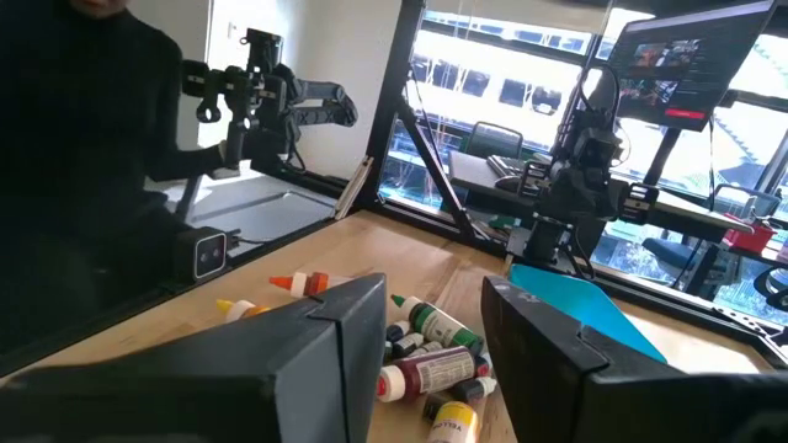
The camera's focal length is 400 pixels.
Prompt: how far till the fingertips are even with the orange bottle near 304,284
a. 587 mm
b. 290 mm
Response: b.

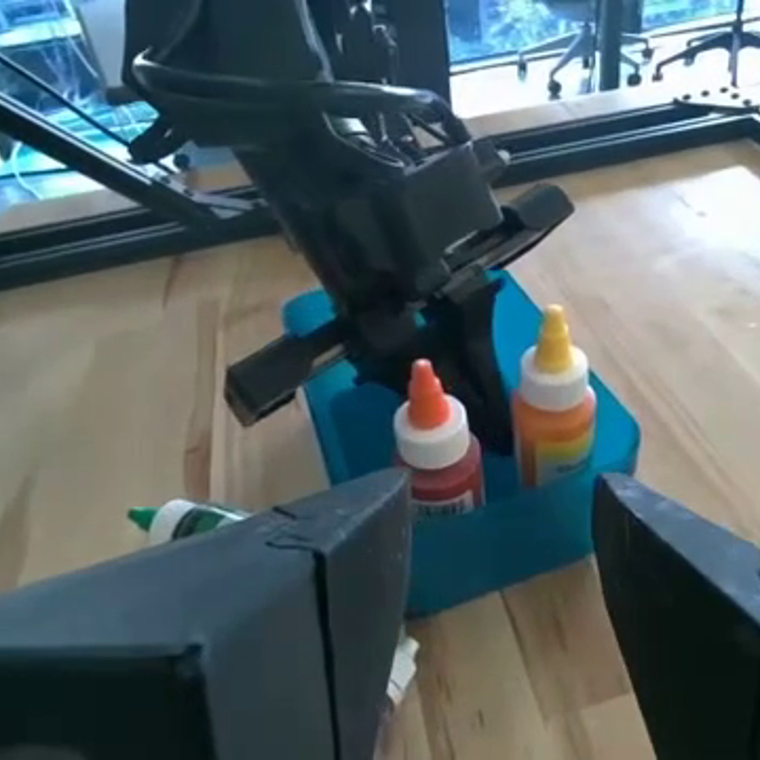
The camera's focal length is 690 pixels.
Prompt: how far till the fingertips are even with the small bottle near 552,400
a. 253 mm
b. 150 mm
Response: b.

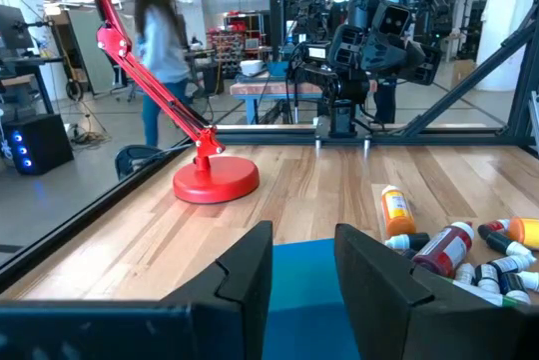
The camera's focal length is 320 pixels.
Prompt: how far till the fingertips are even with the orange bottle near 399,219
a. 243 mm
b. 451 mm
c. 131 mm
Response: a.

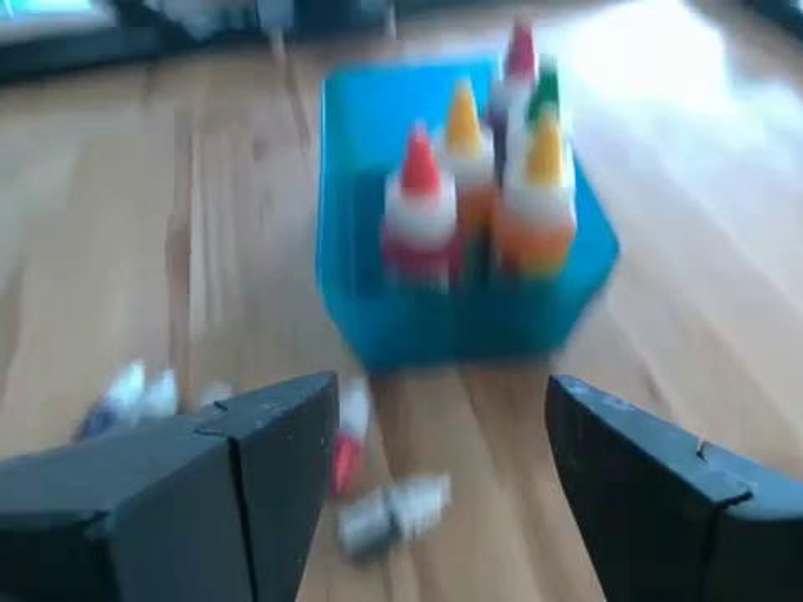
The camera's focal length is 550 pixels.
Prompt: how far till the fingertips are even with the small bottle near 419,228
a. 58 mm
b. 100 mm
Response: b.

